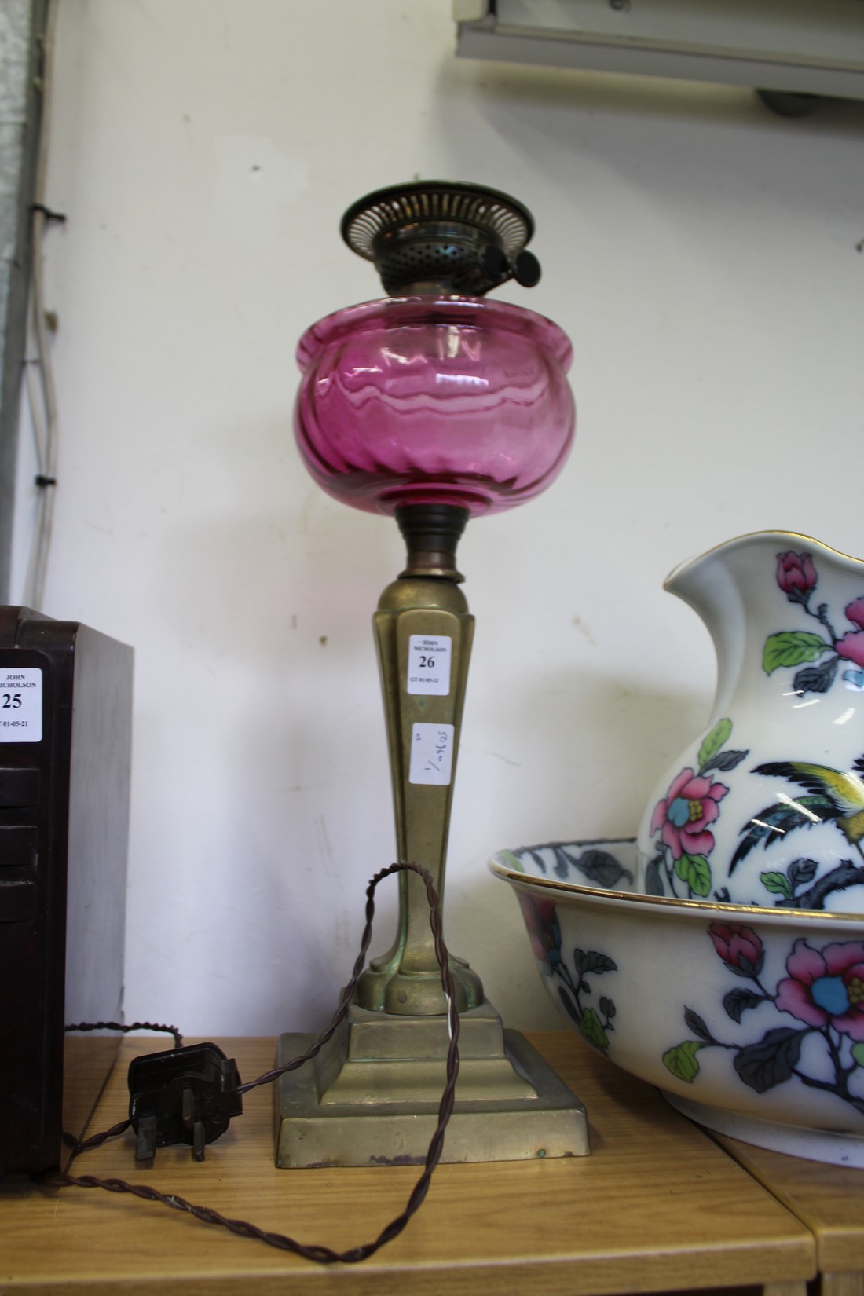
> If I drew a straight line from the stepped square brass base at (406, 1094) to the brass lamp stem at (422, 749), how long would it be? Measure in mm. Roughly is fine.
approx. 171 millimeters
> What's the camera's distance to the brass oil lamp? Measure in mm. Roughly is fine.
approx. 629 millimeters
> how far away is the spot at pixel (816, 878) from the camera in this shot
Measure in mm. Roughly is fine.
approx. 584 millimeters
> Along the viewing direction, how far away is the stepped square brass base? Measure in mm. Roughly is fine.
approx. 597 millimeters
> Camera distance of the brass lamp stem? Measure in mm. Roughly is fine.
approx. 641 millimeters
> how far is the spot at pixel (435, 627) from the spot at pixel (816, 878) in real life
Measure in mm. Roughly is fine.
approx. 224 millimeters
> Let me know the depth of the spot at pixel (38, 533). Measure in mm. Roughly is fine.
approx. 806 millimeters
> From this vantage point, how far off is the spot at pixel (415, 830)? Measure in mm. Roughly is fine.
approx. 645 millimeters
